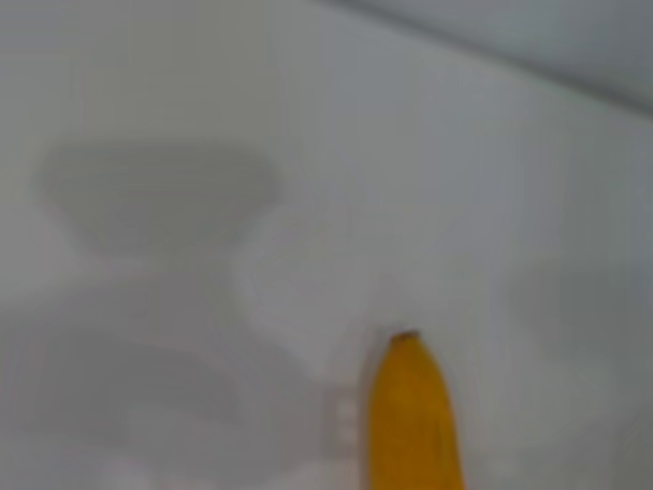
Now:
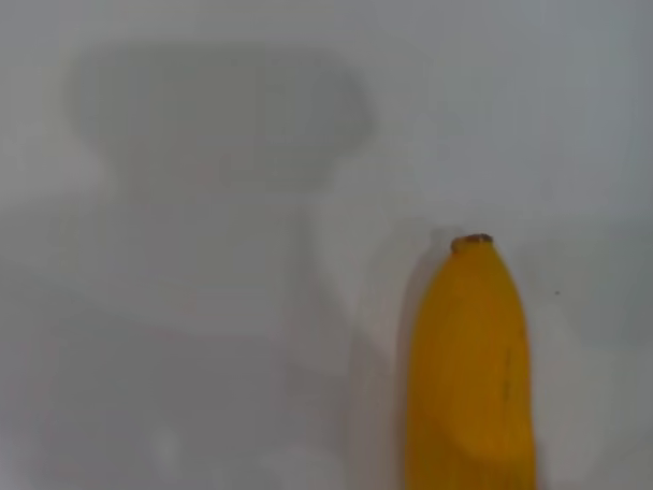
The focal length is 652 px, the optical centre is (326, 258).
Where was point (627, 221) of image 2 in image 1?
[524, 302]
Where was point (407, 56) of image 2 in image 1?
[342, 200]
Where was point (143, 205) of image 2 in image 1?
[157, 338]
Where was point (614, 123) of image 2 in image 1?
[505, 228]
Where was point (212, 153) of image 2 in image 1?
[204, 292]
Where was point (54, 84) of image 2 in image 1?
[85, 257]
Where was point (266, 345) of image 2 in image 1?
[257, 433]
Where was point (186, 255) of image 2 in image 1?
[191, 371]
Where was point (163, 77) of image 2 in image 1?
[164, 241]
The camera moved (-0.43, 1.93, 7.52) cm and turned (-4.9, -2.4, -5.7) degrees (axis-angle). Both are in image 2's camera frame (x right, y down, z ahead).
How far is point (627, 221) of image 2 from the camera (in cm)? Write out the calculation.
In image 1: (524, 302)
Lens distortion: small
Corrected for the turn = (524, 302) rotated by (4.9, 2.4, 5.7) degrees = (551, 267)
Shift in x = 551 - 627 = -76 px
Pixels from centre = 551 - 326 = 225 px
Depth = (focal length * move right - pixels from centre * move ahead) / shift = (652 * (-0.43) - 225 * 7.52) / (-76) = (-280.36 - 1692) / (-76) = -1972.36 / (-76) = 26.0 cm
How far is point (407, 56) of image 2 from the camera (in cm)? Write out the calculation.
In image 1: (342, 200)
Lens distortion: small
Corrected for the turn = (342, 200) rotated by (4.9, 2.4, 5.7) degrees = (378, 146)
Shift in y = 146 - 56 = 90 px
Pixels from centre = 146 - 258 = -112 px
Depth = (focal length * move down - pixels from centre * move ahead) / shift = (652 * 1.93 - (-112) * 7.52) / 90 = (1258.36 - (-842.24)) / 90 = 2100.6 / 90 = 23.3 cm
